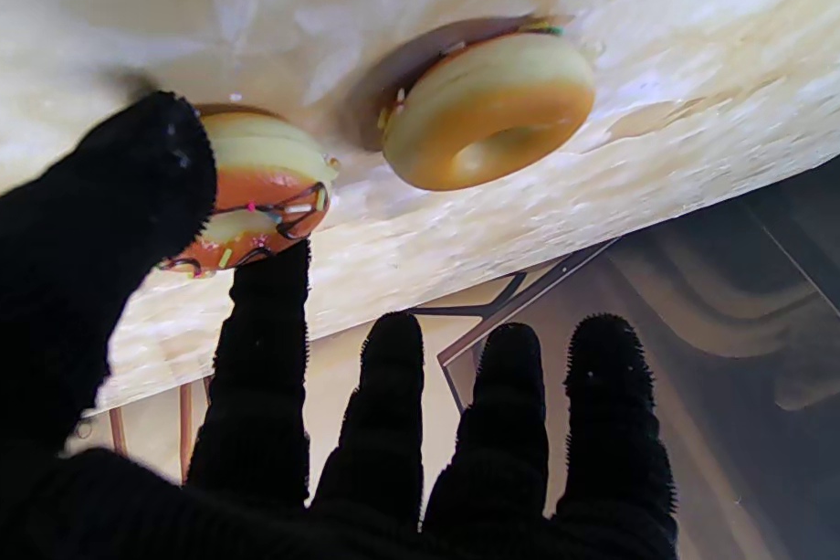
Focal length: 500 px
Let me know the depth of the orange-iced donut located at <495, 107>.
10.7 cm
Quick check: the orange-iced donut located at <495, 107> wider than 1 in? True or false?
True
